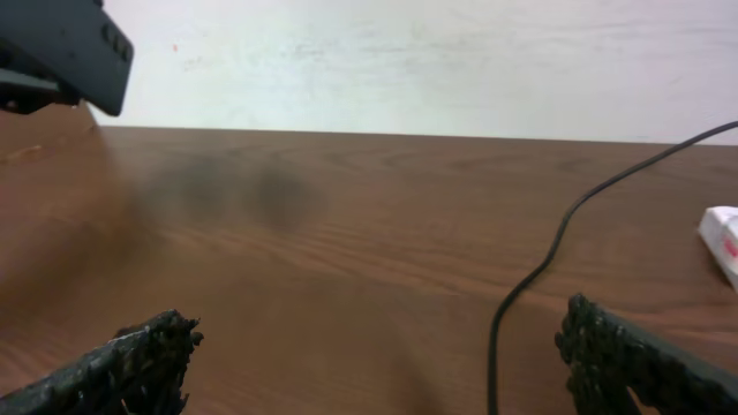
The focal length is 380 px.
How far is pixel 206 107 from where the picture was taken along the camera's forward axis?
0.769 metres

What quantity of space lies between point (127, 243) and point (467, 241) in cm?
40.2

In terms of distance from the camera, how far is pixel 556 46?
1.624 ft

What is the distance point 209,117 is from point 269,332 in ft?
1.988

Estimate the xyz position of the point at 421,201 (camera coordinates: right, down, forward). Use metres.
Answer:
(0.068, -0.006, 0.458)

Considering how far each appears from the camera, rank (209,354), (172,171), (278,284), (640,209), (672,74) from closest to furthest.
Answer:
1. (209,354)
2. (278,284)
3. (640,209)
4. (672,74)
5. (172,171)

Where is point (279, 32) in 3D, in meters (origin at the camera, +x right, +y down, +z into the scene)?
(-0.144, -0.290, 0.625)

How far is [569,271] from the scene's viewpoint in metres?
0.330

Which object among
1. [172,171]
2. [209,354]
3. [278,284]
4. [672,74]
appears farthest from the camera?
[172,171]

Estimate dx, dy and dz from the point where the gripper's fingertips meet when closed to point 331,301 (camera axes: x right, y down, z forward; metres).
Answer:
(-0.030, 0.051, 0.240)

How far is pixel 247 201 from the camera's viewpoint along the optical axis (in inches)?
20.08

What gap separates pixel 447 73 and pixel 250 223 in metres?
0.360

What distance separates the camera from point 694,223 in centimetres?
36.3

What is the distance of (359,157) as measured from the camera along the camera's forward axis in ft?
1.929

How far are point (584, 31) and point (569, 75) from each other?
55 mm

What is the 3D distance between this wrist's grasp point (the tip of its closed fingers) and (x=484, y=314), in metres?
0.235

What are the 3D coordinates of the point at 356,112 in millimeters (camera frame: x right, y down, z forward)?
(-15, -163, 652)

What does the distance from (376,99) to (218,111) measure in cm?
34.9

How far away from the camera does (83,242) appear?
469mm

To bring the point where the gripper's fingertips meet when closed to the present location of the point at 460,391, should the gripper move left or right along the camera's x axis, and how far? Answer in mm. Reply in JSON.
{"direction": "right", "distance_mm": 64}

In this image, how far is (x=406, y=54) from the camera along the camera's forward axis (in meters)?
0.570

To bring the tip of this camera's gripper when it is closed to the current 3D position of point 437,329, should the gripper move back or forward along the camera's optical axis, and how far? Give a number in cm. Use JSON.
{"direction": "forward", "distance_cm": 20.1}

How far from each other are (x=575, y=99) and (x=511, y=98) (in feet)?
0.280

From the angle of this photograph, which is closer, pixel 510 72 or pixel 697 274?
pixel 697 274

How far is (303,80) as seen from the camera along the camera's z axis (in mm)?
655

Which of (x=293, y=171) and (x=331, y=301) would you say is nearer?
(x=331, y=301)

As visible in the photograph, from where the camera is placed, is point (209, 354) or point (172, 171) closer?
point (209, 354)
